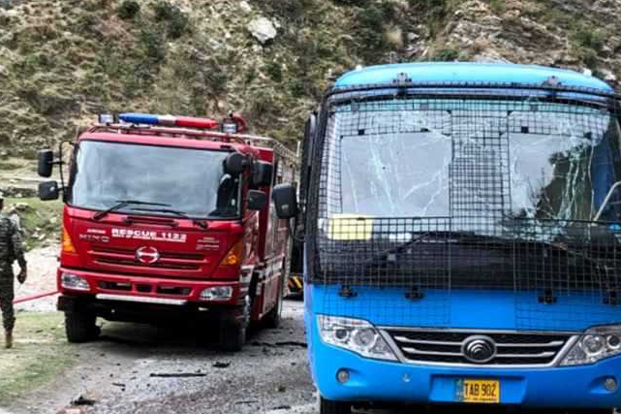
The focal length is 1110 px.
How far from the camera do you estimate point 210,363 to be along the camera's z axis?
44.2ft

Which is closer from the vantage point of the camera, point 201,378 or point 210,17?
point 201,378

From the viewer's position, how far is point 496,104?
27.2 feet

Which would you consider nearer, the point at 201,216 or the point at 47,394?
the point at 47,394

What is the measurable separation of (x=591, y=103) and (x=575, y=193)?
0.79 metres

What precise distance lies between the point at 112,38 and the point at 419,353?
156 feet

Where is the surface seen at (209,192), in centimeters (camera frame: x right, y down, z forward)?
(-127, -18, 1400)

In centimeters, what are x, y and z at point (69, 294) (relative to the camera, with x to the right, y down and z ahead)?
(-309, 112, 1409)

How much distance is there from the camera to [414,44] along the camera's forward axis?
193 ft

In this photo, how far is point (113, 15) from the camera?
54024 millimetres

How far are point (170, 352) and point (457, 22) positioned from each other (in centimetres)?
4445

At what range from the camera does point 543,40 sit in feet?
182

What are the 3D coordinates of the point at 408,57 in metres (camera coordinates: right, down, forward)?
(5.03, -7.75, 58.33)

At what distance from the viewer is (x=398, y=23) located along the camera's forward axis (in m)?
59.7

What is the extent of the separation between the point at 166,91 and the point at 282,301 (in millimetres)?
32559

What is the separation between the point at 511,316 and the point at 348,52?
50.6 metres

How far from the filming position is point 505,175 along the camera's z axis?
8039mm

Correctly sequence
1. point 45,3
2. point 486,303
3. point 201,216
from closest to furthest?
point 486,303 → point 201,216 → point 45,3

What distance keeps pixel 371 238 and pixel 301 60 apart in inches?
1940

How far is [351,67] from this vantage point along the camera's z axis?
54080mm

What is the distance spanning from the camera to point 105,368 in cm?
1274

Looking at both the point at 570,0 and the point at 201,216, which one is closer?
the point at 201,216

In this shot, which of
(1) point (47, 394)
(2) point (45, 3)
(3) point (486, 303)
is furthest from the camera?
(2) point (45, 3)
